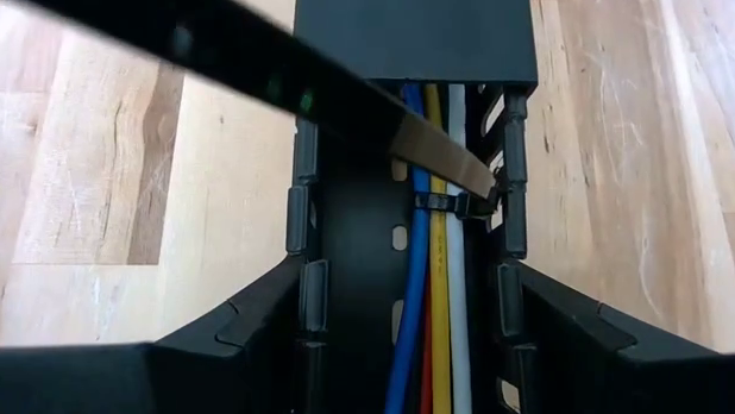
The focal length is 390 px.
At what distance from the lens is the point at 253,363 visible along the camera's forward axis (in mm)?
62

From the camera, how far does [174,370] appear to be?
41 millimetres

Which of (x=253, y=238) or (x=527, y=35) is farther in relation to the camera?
(x=253, y=238)

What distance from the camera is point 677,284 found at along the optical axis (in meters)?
0.116

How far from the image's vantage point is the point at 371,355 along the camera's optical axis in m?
0.094

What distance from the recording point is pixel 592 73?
13.0cm

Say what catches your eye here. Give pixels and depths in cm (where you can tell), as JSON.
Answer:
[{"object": "cables", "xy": [444, 324]}, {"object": "black ziptie", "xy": [444, 205], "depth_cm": 9.0}]

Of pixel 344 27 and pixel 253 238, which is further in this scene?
pixel 253 238

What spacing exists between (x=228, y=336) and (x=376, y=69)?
0.197 ft

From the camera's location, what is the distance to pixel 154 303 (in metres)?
0.112

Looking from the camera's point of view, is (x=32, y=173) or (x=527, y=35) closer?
(x=527, y=35)

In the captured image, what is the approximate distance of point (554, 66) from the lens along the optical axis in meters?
0.131

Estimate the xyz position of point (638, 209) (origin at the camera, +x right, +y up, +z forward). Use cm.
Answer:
(8.6, -0.1, 12.1)

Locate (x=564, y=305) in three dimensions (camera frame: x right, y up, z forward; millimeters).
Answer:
(38, -19, 74)

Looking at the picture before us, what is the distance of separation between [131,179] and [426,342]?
0.332ft

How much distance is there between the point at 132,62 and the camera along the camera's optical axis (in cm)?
12.8

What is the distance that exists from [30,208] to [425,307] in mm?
122
